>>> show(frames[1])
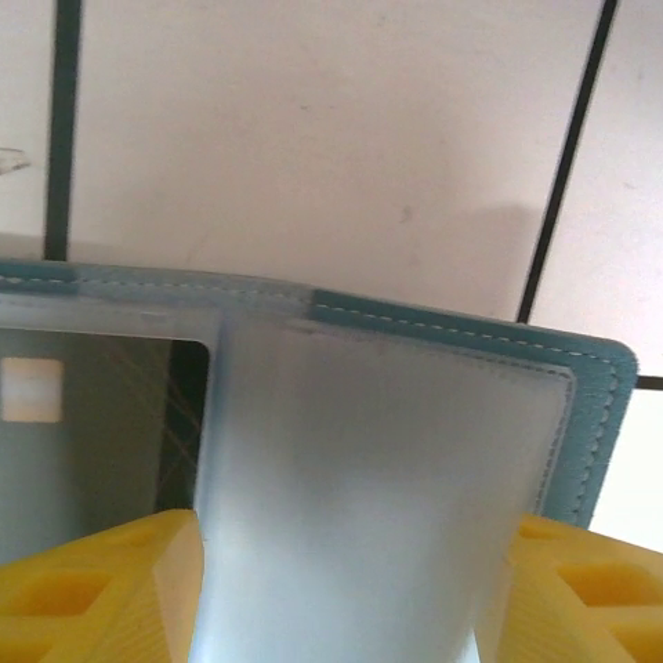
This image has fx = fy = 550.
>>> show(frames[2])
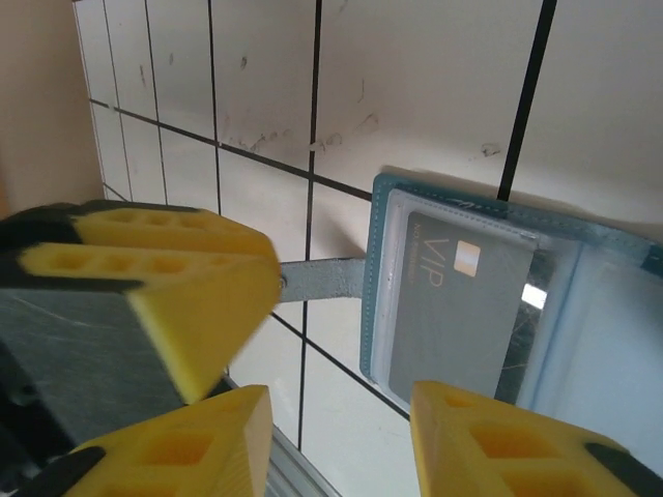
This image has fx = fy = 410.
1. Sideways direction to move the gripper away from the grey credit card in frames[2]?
left
